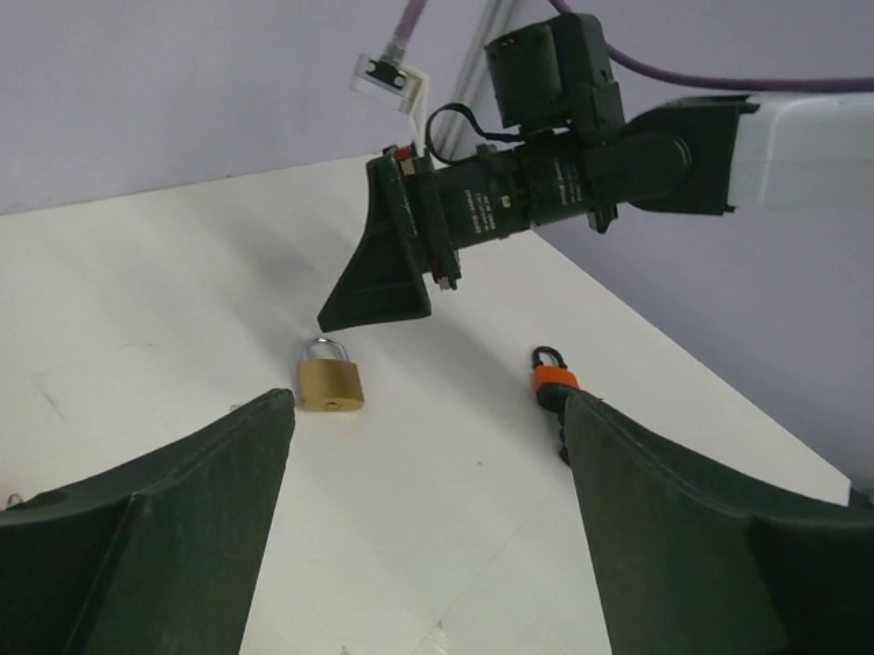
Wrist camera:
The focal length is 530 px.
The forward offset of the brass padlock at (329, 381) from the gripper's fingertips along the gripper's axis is 15 centimeters.
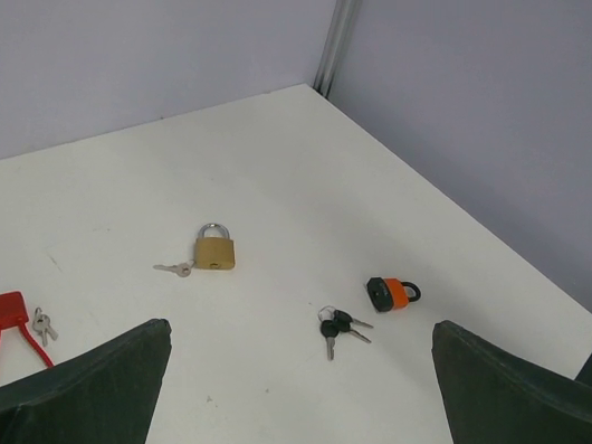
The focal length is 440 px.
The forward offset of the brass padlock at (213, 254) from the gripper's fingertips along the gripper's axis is 28 centimeters.
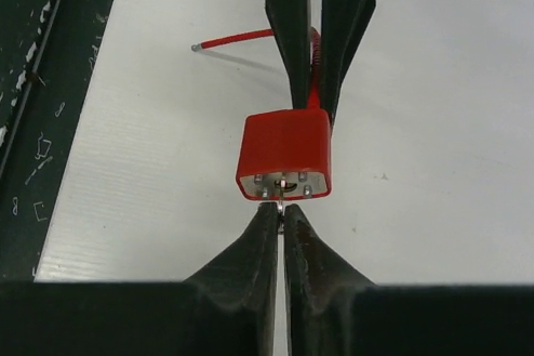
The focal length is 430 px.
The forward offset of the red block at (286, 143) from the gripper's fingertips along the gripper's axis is 2 centimeters.
